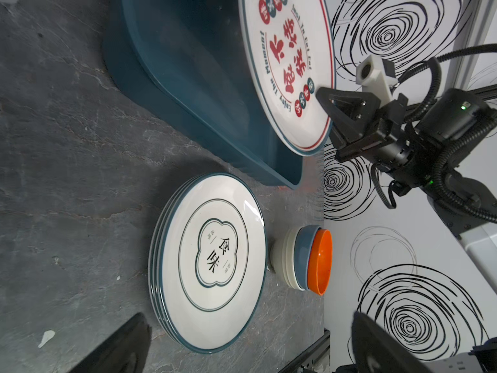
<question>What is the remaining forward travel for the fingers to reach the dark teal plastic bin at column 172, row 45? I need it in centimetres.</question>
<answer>25.1 centimetres ahead.</answer>
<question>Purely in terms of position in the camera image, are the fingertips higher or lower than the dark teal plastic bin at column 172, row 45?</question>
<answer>In the camera image, the fingertips appear lower than the dark teal plastic bin at column 172, row 45.</answer>
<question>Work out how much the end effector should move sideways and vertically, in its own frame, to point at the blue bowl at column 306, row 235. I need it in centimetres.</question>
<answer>The alignment correction needed for the blue bowl at column 306, row 235 in the end effector's frame is 10.3 centimetres right and 14.4 centimetres down.</answer>
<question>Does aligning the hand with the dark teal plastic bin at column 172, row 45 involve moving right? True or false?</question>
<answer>False</answer>
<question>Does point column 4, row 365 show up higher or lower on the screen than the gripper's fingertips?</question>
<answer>In the picture, point column 4, row 365 appears lower than the gripper's fingertips.</answer>
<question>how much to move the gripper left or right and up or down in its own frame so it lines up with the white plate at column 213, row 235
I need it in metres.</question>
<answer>In the gripper frame, pointing the fingers straight at the white plate at column 213, row 235 calls for a shift of 0.048 metres left and 0.085 metres down.</answer>
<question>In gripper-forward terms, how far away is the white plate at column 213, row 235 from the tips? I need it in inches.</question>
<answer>It's 7.0 inches.</answer>
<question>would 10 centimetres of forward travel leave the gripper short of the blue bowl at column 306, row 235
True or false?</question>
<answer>True</answer>
